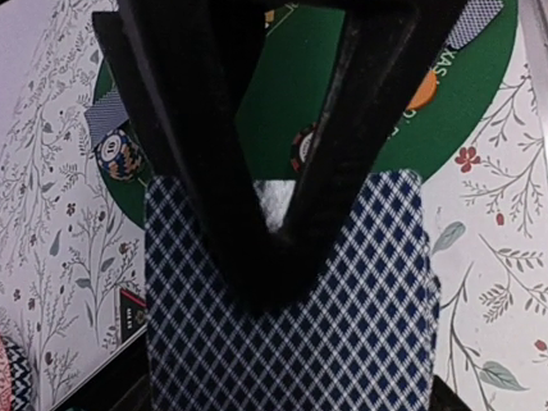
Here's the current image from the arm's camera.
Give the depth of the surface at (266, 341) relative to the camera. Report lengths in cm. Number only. 8.1
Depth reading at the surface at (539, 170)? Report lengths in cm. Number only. 25.5
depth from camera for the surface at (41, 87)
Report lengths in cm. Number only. 59.1
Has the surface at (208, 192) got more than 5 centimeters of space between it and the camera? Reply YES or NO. YES
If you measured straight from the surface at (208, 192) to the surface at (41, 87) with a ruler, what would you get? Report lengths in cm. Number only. 65.0
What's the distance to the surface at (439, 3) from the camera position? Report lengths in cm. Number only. 6.6
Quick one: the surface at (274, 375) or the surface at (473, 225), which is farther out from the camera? surface at (473, 225)
